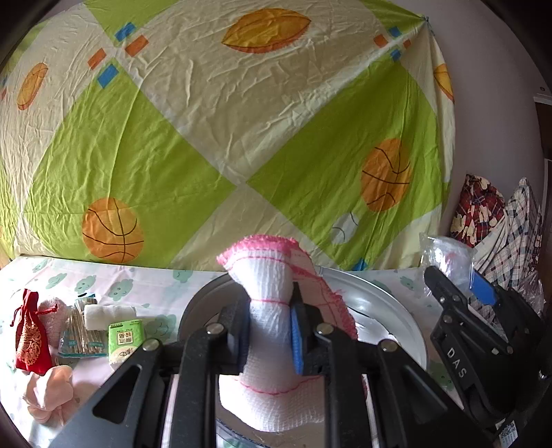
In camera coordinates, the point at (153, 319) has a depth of 25.3 cm.
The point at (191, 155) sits 29.3 cm from the camera.
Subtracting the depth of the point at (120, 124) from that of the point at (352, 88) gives 4.5 cm.
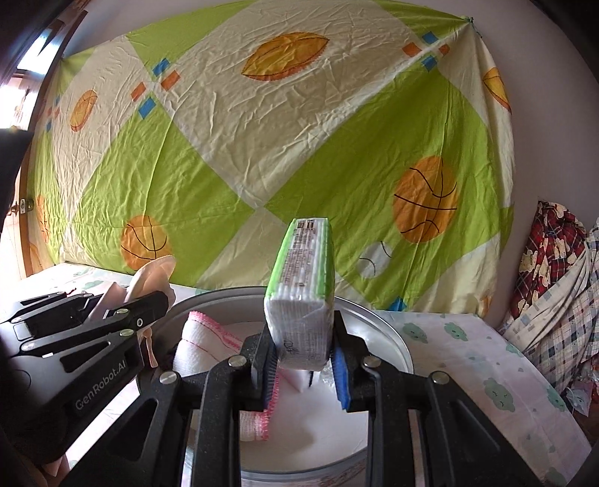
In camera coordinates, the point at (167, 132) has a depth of 32.5 cm.
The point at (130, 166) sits 34.2 cm from the camera.
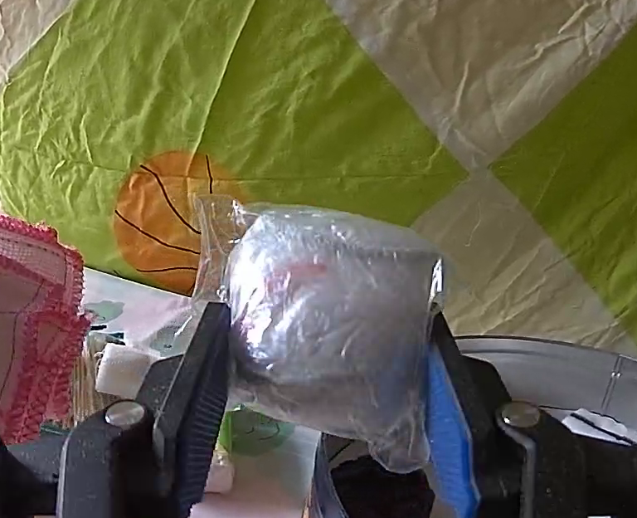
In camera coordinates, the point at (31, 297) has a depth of 19.3 cm.
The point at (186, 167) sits 43.2 cm from the camera.
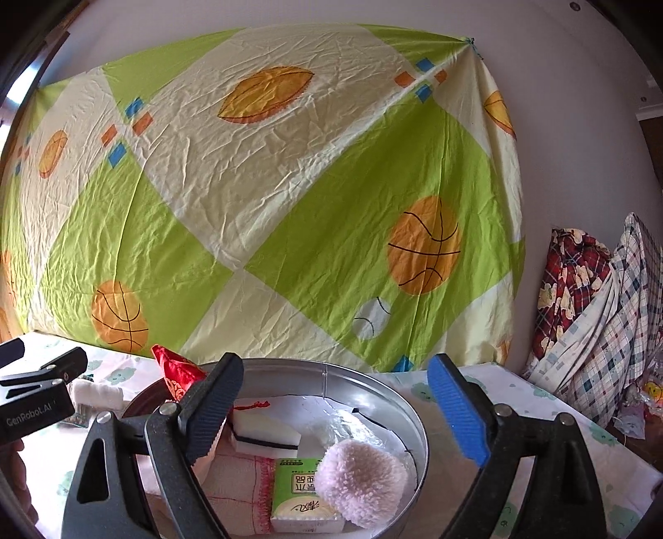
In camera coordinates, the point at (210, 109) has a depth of 30.2 cm.
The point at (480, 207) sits 38.3 cm from the camera.
